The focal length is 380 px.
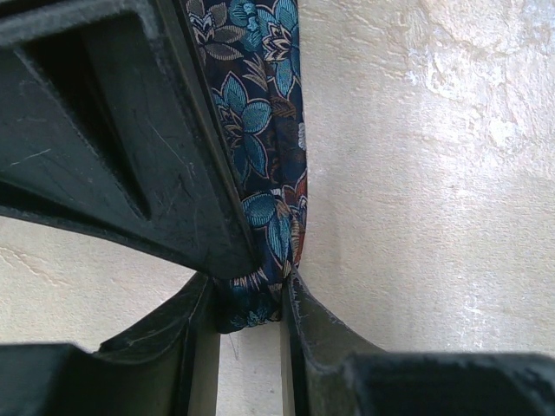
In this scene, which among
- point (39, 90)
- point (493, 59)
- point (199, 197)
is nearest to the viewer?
point (39, 90)

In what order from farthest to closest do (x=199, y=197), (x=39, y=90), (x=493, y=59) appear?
(x=493, y=59), (x=199, y=197), (x=39, y=90)

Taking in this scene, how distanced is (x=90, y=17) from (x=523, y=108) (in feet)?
0.486

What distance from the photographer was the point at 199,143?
8.4 cm

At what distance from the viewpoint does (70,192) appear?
9.0 cm

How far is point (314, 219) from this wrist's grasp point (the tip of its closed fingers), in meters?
0.032

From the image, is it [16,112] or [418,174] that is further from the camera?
[418,174]

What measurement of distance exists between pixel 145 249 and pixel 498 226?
128mm

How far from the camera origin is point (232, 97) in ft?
0.479

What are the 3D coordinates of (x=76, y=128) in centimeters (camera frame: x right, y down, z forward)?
(-4.2, -1.6, 7.7)

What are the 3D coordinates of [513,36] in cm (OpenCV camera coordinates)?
(8.9, -6.4, 14.1)

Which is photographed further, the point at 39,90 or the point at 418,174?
the point at 418,174

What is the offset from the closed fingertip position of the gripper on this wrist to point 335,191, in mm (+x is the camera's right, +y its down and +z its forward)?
(33, -32, 4)

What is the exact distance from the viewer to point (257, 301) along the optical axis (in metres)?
0.121

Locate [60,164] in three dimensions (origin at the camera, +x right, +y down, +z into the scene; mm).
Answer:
(-50, -10, 85)

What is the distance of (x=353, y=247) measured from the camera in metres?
0.152

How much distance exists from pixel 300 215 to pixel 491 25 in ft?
0.335

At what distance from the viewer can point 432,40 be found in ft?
0.475

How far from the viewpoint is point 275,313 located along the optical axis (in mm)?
93

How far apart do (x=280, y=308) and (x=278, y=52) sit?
0.102 m

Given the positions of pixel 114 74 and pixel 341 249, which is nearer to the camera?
pixel 114 74

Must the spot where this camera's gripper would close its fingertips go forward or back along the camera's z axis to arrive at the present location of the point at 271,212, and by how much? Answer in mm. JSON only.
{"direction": "back", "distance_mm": 26}

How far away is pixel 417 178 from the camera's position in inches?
5.80

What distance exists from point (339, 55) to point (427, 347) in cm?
12.2

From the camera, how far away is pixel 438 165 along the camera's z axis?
146mm

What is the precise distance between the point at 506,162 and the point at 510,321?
0.061 meters

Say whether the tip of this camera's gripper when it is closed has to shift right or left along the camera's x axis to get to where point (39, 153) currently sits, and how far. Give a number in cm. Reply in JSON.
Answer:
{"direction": "left", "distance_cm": 4.4}
